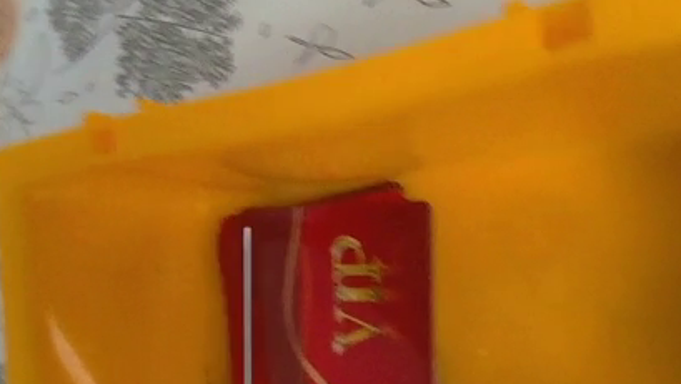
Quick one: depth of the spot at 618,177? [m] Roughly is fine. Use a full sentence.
The camera is separated from the spot at 618,177 by 0.18m.

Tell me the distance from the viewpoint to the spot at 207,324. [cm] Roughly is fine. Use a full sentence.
The estimated depth of the spot at 207,324 from the camera is 19cm.

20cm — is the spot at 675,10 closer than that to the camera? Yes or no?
yes

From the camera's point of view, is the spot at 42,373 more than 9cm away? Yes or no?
yes

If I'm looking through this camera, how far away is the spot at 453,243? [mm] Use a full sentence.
The range from the camera to the spot at 453,243 is 192mm.

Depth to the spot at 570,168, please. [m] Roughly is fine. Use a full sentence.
The depth of the spot at 570,168 is 0.18m.

